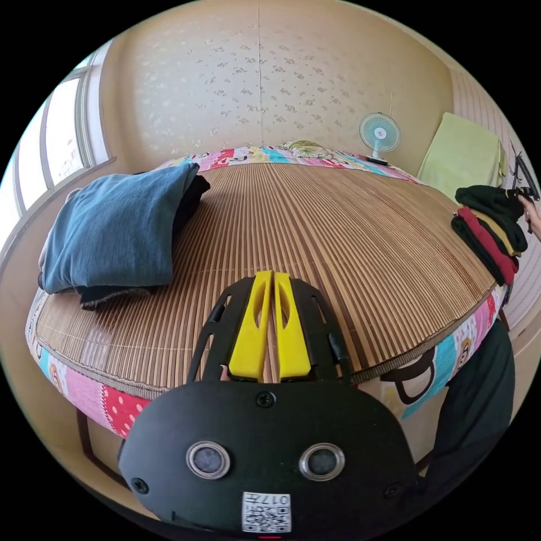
So how far is the spot at [399, 209] from the spot at [285, 251]? Measure in mm. Just the number.
481

Measure how far the spot at [374, 208] and the spot at [291, 271] are from each other. Measure in mm. Just the number.
381

When you look at this photo, can you tell me which of the two, the spot at [285, 251] or the spot at [372, 179], is positioned farther away from the camera that took it?
spot at [372, 179]

How far away from the viewer does the spot at [374, 208] sit? Measure in mm. Just the number.
393

For this image, determine the depth of the spot at [399, 209]. Measure in mm. Just the number.
412

Could you estimate how far the spot at [291, 271] is from the camera? Measure in mm. Just the number.
223

What's the camera's distance to the spot at [315, 151]? Measure in mm. Just the number.
1013

I'd like the distance from the camera to the spot at [156, 214]. Measure in mm. Just the number.
188

